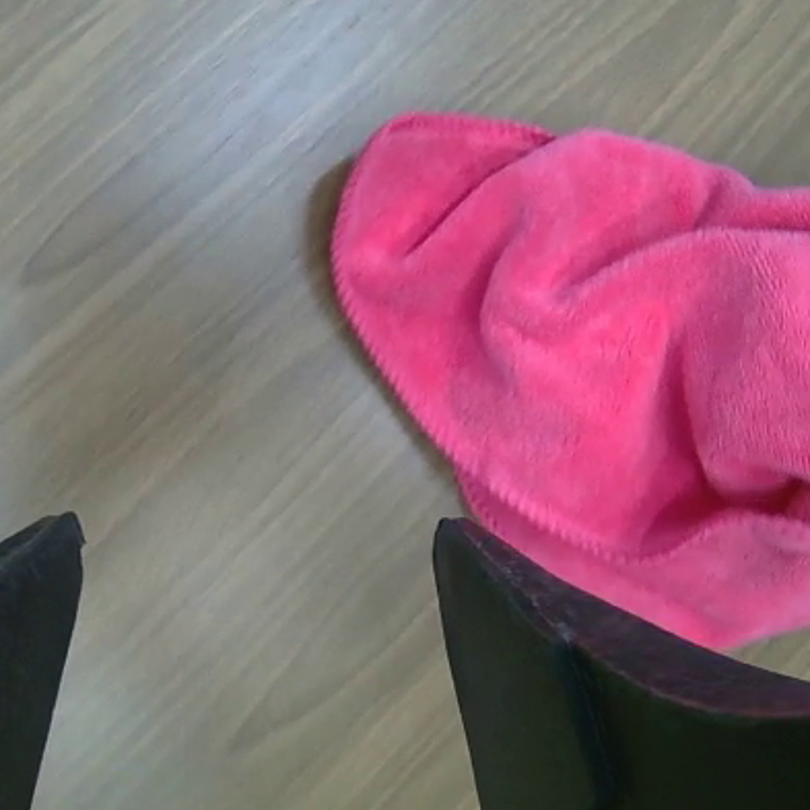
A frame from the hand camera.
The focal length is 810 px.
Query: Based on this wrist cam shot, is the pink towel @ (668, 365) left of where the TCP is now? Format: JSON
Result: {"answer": false}
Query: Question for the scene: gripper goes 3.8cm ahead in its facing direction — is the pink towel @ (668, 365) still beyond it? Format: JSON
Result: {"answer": true}
